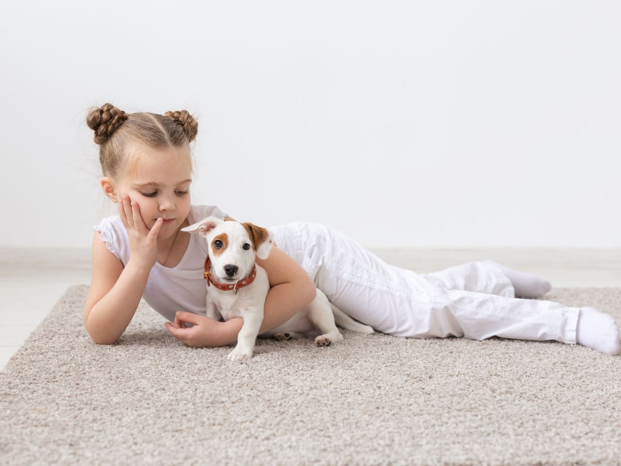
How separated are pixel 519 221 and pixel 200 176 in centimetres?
135

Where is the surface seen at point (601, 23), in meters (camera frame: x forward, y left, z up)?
(2.56, -1.19, 0.86)

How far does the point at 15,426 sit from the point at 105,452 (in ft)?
0.57

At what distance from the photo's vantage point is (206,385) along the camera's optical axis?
1086 millimetres

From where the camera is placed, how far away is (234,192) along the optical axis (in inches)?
101

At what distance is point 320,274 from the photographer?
60.4 inches

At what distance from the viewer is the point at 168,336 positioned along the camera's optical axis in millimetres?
1438

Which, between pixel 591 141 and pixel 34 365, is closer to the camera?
pixel 34 365

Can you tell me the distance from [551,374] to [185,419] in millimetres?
690

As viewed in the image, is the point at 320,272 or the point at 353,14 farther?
the point at 353,14

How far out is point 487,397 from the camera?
1049 millimetres

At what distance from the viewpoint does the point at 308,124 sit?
8.37 feet

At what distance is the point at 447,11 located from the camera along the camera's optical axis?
8.24 feet

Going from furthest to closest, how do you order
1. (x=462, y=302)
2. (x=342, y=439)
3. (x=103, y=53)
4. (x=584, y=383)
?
(x=103, y=53), (x=462, y=302), (x=584, y=383), (x=342, y=439)

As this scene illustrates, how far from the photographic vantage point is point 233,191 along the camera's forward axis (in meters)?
2.56

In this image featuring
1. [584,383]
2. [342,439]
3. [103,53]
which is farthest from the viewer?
[103,53]

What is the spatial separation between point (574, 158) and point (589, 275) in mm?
493

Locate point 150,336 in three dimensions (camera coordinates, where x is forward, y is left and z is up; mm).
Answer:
(1442, 370, -238)

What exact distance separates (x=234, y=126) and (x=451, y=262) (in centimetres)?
107

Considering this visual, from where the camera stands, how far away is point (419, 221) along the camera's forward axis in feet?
8.64

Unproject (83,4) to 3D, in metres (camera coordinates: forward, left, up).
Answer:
(2.42, 0.88, 0.88)

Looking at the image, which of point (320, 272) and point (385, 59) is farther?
point (385, 59)

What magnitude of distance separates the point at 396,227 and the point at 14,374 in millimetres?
1771
